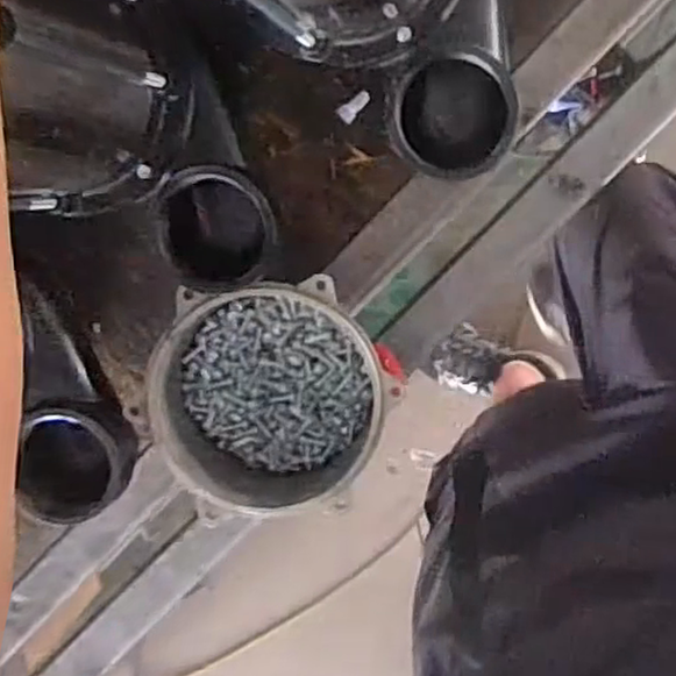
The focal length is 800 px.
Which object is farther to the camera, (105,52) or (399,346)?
(399,346)

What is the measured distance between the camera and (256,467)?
0.588 meters

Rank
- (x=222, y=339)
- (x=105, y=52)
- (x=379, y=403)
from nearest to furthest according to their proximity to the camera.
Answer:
1. (x=105, y=52)
2. (x=379, y=403)
3. (x=222, y=339)

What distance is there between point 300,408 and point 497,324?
87.3cm

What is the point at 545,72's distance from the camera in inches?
20.65

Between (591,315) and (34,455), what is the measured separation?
1.374 ft

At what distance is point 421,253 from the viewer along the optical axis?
0.568m

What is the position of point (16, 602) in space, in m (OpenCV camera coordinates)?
(-0.245, 0.204, 0.662)

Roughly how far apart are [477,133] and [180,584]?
0.431 metres

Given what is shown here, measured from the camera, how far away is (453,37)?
0.446 meters

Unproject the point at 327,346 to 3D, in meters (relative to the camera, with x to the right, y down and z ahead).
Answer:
(-0.005, 0.005, 0.564)

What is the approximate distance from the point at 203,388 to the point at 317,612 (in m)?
1.189

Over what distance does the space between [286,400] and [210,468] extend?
7.2 cm

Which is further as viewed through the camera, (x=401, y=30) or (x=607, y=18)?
(x=607, y=18)

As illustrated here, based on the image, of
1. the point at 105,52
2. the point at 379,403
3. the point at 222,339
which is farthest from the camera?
the point at 222,339

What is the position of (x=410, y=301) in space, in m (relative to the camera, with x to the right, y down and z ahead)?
(0.054, -0.026, 0.574)

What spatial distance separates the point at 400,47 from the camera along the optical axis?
44.8 cm

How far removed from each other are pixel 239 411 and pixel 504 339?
89.1 cm

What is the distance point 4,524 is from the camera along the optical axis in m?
0.242

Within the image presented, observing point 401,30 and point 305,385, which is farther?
point 305,385

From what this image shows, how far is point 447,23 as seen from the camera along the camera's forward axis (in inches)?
17.46

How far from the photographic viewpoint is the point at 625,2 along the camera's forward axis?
50.9 centimetres

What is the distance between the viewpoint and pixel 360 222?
0.576m
